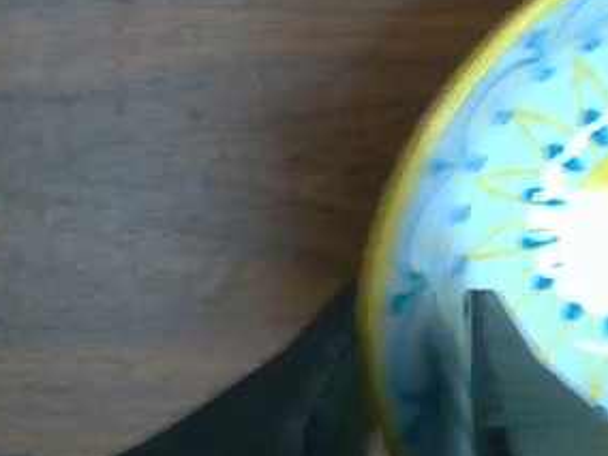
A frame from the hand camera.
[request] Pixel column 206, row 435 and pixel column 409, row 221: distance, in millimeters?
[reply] 42 mm.
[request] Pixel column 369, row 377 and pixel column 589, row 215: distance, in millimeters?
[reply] 67 mm.
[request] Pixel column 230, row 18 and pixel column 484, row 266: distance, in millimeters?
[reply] 67 mm.
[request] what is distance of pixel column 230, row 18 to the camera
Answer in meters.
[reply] 0.159 m.
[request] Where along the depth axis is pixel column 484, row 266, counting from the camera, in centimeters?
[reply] 15.7 cm.
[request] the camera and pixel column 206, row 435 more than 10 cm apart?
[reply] No.
